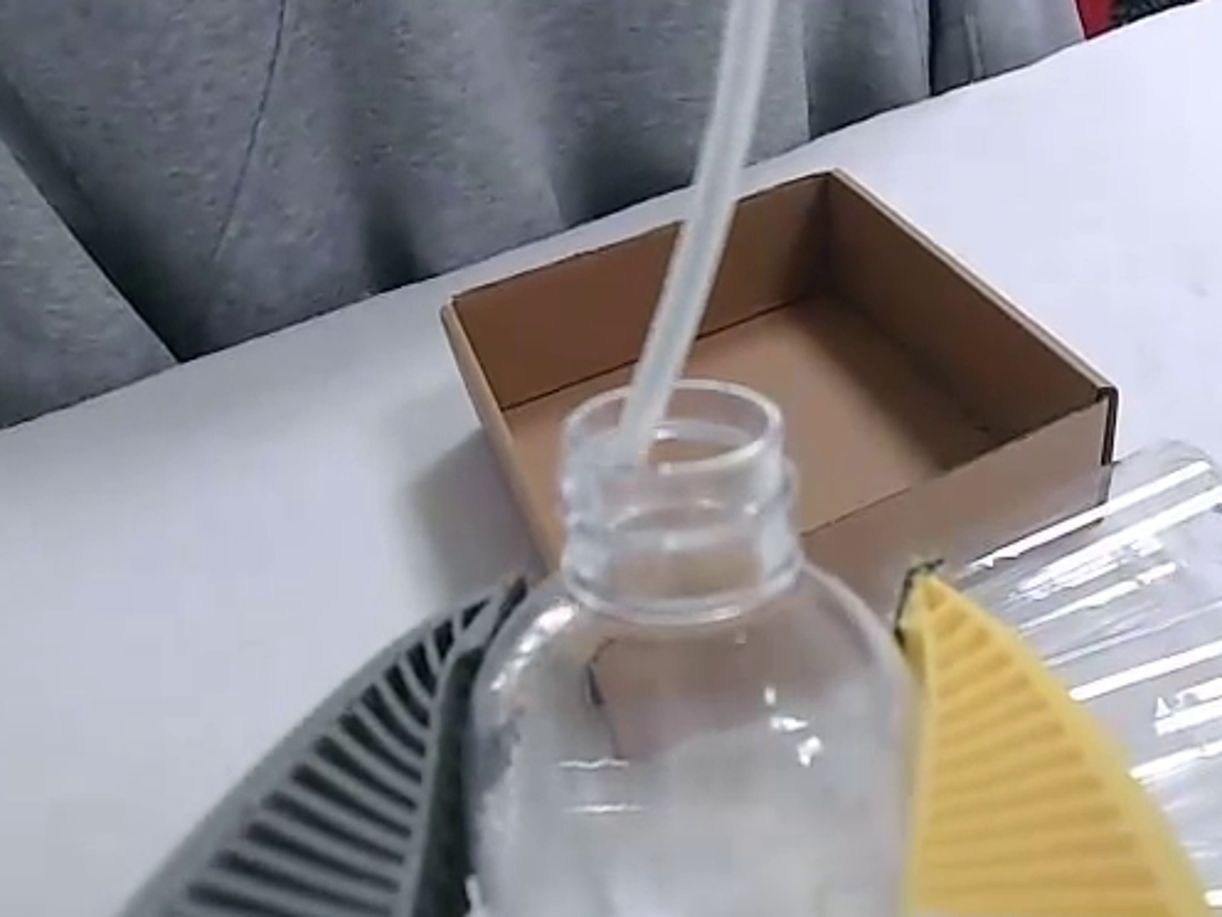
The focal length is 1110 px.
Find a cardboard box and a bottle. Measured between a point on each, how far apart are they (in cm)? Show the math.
Cardboard box: pixel (937, 407), depth ≈ 37.9 cm
Bottle: pixel (695, 703), depth ≈ 9.9 cm
Gap in the image plane ≈ 9.9 cm
Depth gap = 37.9 - 9.9 = 28.0 cm
Straight-line distance = √(gap in the image plane² + depth gap²) = √(9.9² + 28.0²) = 29.7 cm
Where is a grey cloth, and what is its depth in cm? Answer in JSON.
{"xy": [208, 80], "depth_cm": 41.2}
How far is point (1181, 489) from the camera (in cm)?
33.6
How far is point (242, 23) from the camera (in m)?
0.405
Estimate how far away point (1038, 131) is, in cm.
50.3
